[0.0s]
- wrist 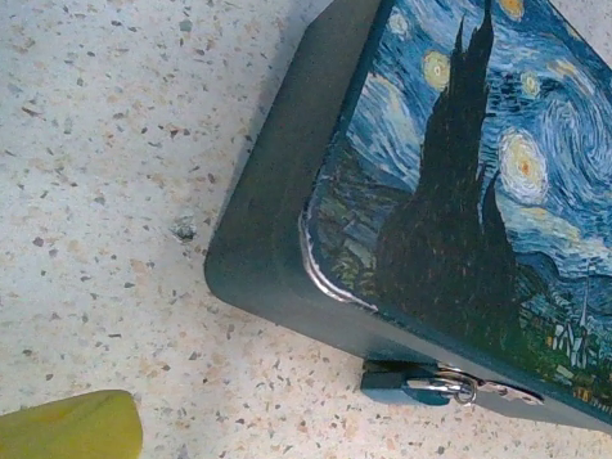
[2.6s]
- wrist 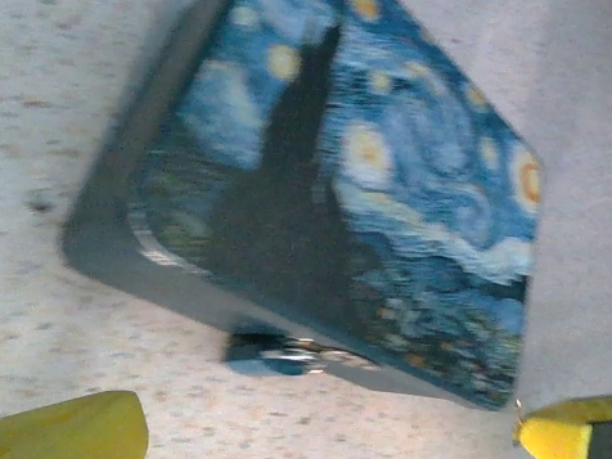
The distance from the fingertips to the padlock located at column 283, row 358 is four inches.
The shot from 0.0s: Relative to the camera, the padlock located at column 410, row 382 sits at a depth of seven inches.
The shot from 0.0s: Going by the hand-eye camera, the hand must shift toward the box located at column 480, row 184 up.
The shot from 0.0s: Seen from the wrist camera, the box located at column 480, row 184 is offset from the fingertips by one inch to the right.
